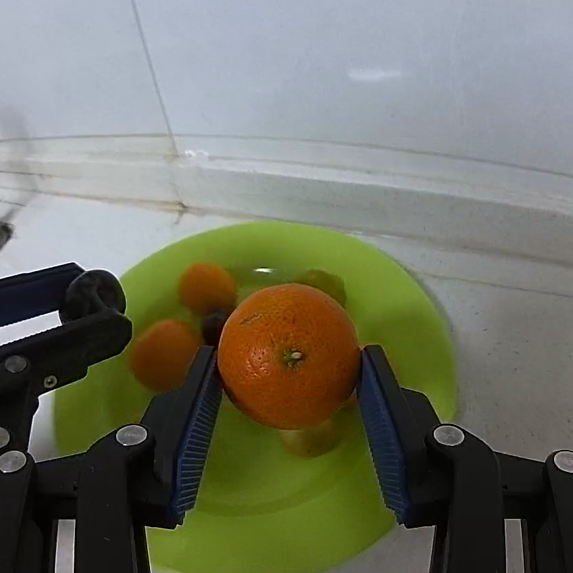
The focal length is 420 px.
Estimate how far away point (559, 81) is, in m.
0.181
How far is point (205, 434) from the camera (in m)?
0.091
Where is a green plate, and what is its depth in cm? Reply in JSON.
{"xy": [273, 516], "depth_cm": 15.5}
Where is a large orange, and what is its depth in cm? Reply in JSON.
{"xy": [288, 345], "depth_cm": 10.1}
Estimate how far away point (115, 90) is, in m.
0.292
